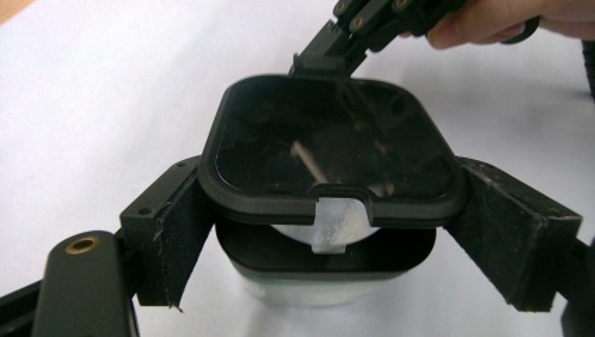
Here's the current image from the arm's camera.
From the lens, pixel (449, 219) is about 0.077 m away.
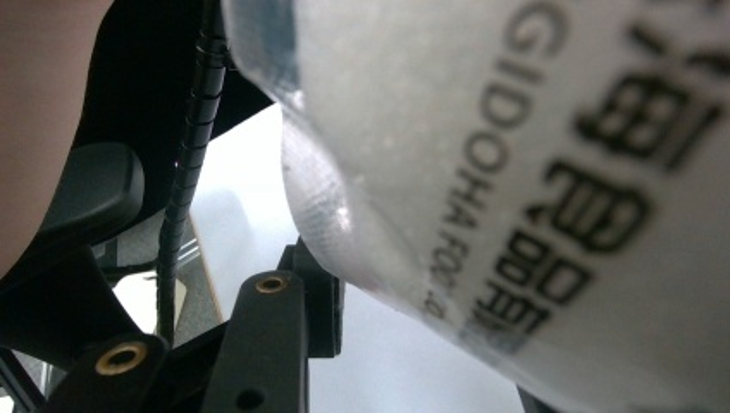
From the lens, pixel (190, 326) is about 1.089 m away.
